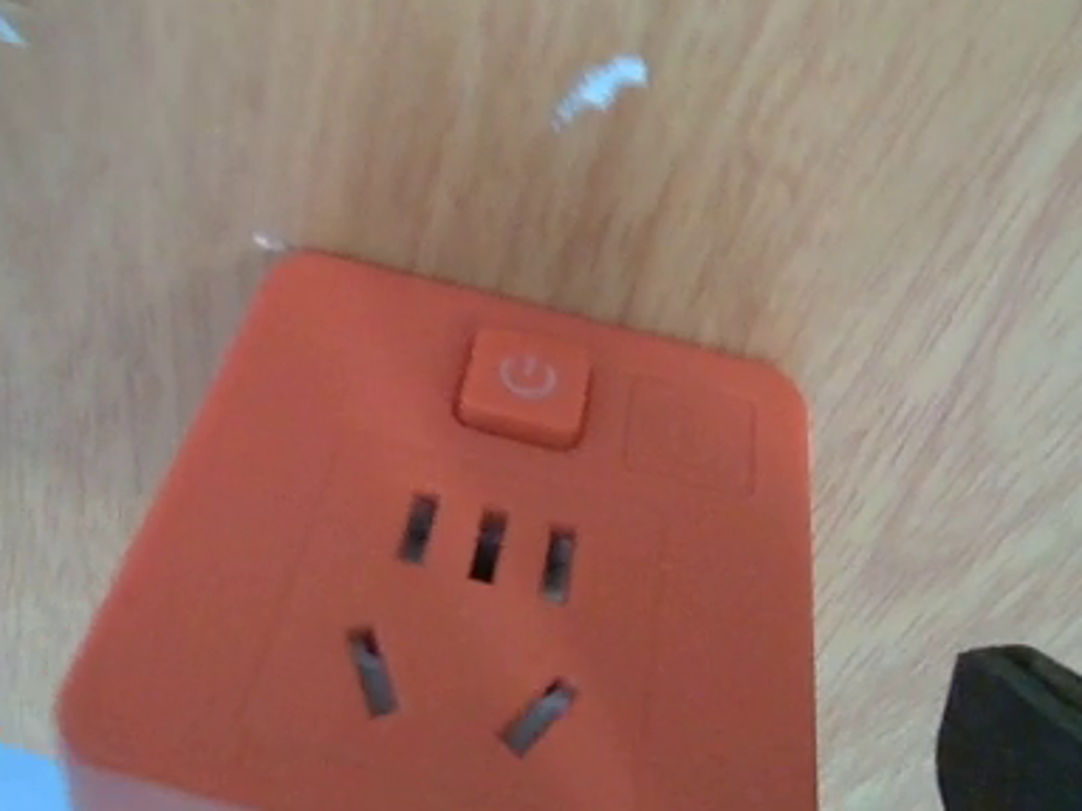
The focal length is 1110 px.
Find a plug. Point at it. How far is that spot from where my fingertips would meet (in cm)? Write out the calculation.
Where the fingertips would meet: pixel (453, 697), depth ≈ 9.5 cm
Plug: pixel (439, 693), depth ≈ 8.7 cm
Forward = object depth - fingertip depth = 8.7 - 9.5 = -0.8 cm
Right of the fingertips ≈ -0.1 cm
Down from the fingertips ≈ -0.3 cm
Distance = √(forward² + right² + down²) = √((-0.8)² + (-0.1)² + (-0.3)²) = 0.9 cm
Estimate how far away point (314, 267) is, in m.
0.120
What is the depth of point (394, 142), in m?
0.111
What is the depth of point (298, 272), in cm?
11.9
